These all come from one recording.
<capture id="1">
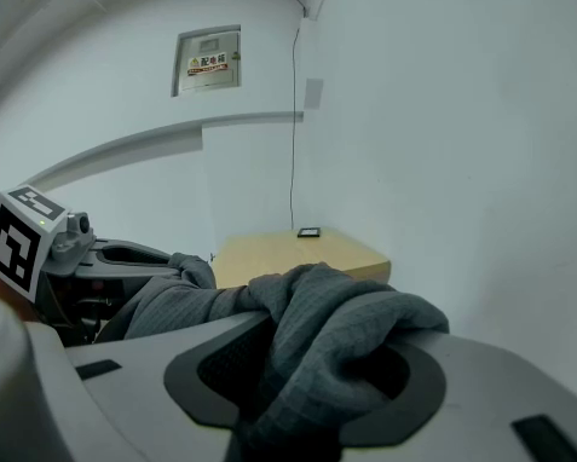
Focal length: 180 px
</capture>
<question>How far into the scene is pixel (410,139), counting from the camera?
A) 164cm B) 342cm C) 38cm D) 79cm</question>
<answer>C) 38cm</answer>
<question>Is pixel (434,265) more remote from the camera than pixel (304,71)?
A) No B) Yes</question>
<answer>A) No</answer>
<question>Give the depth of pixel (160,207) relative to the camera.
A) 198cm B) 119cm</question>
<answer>B) 119cm</answer>
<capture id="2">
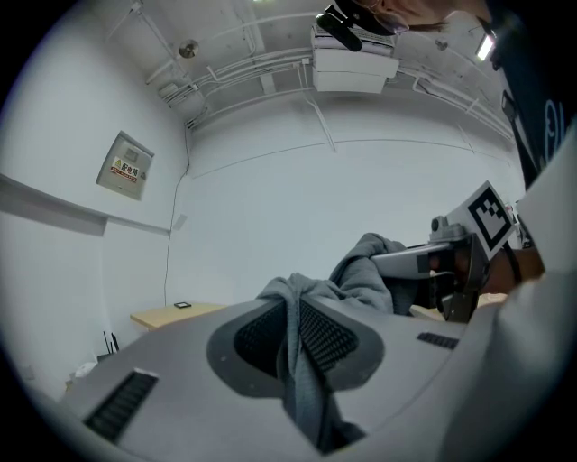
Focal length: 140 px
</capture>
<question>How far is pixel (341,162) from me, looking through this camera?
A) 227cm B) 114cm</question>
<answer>B) 114cm</answer>
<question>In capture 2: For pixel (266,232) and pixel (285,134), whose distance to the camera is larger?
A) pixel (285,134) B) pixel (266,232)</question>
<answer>A) pixel (285,134)</answer>
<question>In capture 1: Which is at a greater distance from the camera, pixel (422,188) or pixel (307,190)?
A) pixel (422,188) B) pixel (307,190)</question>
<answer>B) pixel (307,190)</answer>
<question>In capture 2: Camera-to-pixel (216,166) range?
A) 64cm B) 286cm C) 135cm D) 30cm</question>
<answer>C) 135cm</answer>
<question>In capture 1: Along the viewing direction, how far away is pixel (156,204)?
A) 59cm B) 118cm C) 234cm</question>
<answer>B) 118cm</answer>
